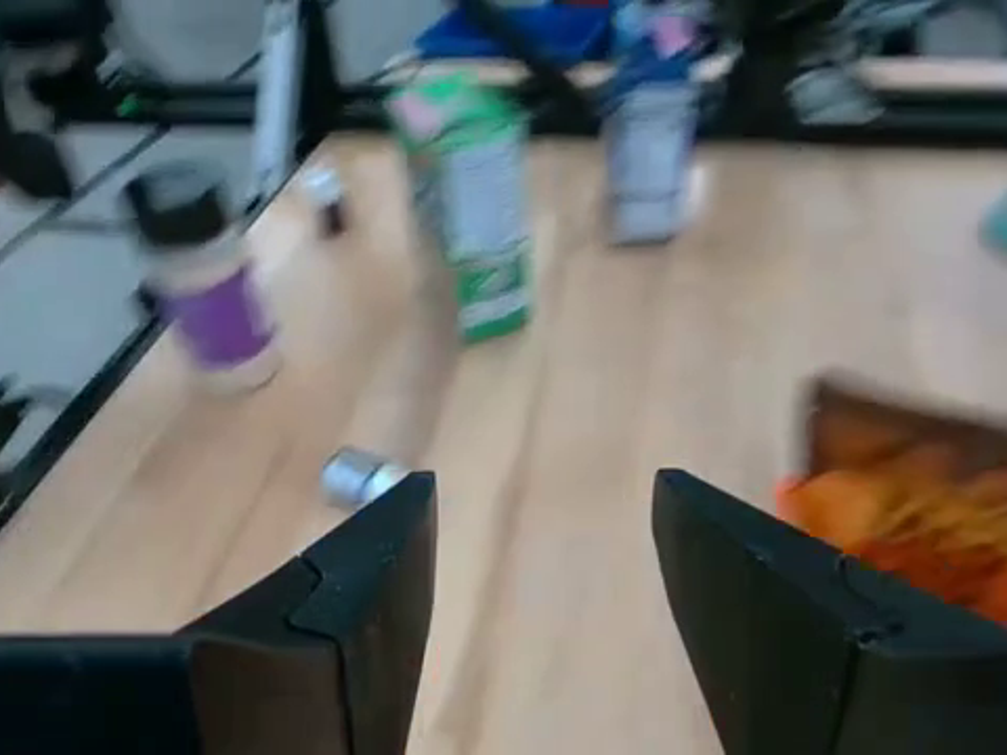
The small bottle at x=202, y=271, when compared with the green box at x=458, y=126 in the photo, sits on the left.
Sliding the green box at x=458, y=126 over to the small bottle would move it in the image in this vertical direction: down.
